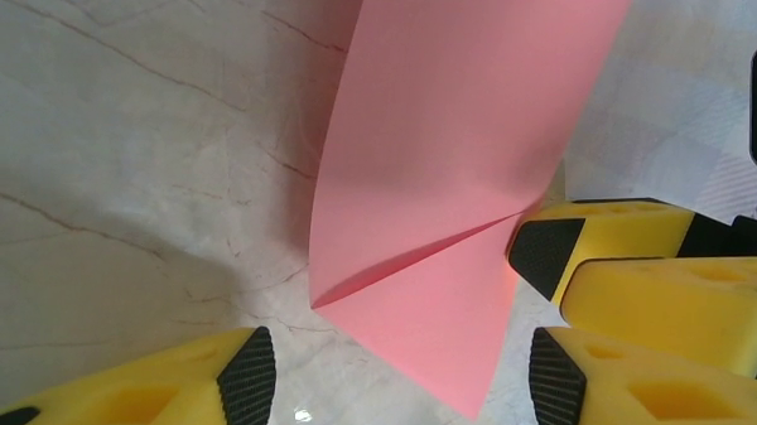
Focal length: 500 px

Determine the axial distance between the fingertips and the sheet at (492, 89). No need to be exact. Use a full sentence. Moving straight along its axis, the tool tip reaches the level of the sheet at (492, 89) after 5 centimeters.
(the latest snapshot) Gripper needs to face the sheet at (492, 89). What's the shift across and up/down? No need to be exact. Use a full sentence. Getting the TCP in line with the sheet at (492, 89) takes 2 centimeters right and 4 centimeters up.
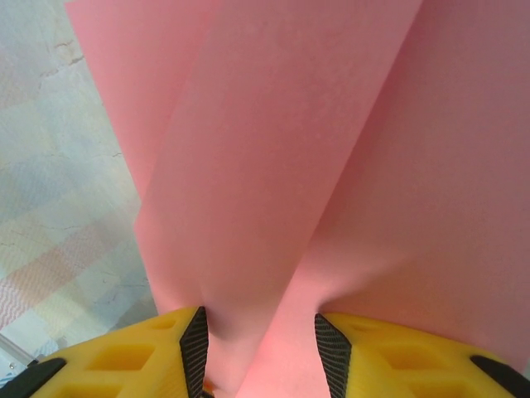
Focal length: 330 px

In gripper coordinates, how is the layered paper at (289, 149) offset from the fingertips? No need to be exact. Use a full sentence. Along the gripper's own axes, the layered paper at (289, 149) is offset from the fingertips by 0 centimeters right, 5 centimeters up and 1 centimeter back.
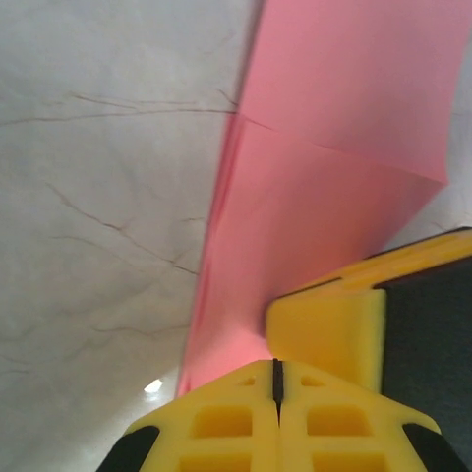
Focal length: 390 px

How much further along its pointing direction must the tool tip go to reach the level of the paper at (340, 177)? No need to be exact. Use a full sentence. Moving straight along its axis, the tool tip reaches the level of the paper at (340, 177) after 5 centimeters.
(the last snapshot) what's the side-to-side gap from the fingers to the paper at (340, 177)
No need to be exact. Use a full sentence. The TCP must translate sideways to align with the paper at (340, 177), by 2 centimeters right.
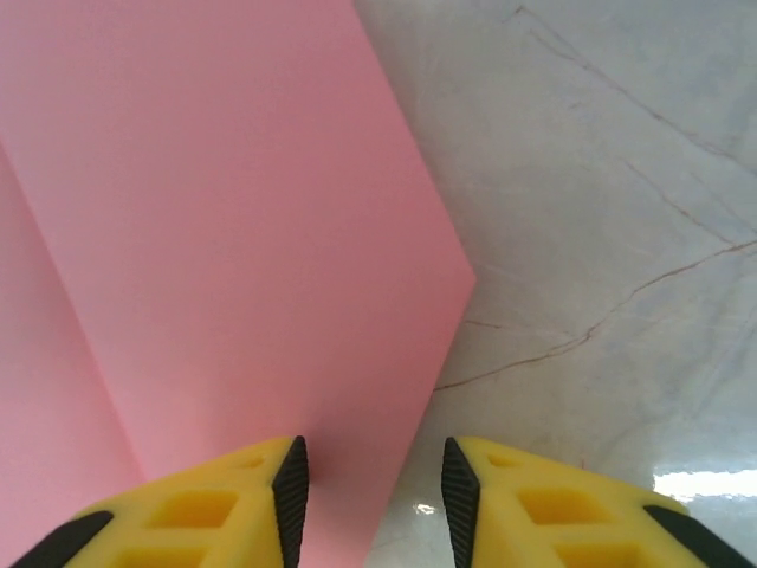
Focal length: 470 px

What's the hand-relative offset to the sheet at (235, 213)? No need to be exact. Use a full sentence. For the tool tip to get to the sheet at (235, 213), move it 3 centimeters left, 4 centimeters up and 2 centimeters forward.
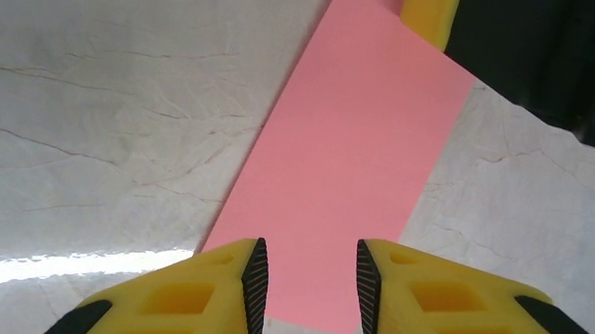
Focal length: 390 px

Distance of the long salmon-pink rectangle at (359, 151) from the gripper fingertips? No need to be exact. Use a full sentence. The distance from the fingertips to the long salmon-pink rectangle at (359, 151) is 11 centimeters.
